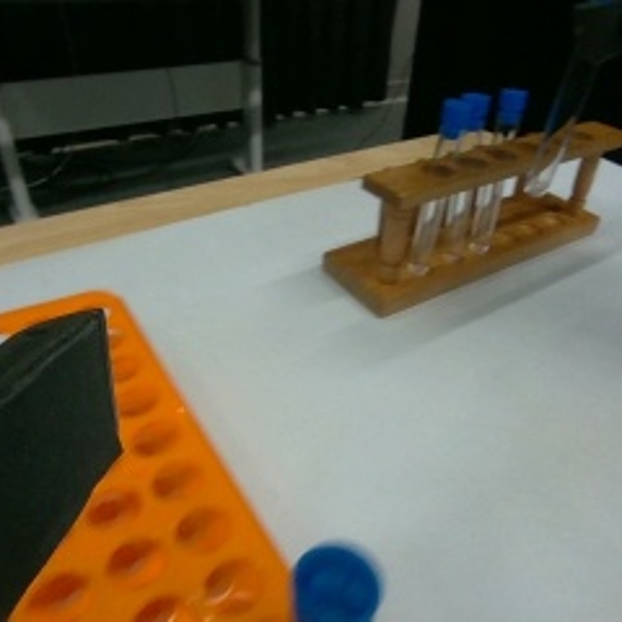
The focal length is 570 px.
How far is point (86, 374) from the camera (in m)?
0.079
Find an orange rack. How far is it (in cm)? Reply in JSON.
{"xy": [164, 555], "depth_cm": 17.7}
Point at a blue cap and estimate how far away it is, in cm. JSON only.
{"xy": [338, 587], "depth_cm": 10.1}
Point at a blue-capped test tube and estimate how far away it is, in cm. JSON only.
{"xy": [454, 110], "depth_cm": 32.7}
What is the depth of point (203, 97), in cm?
180.0
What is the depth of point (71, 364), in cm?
7.6
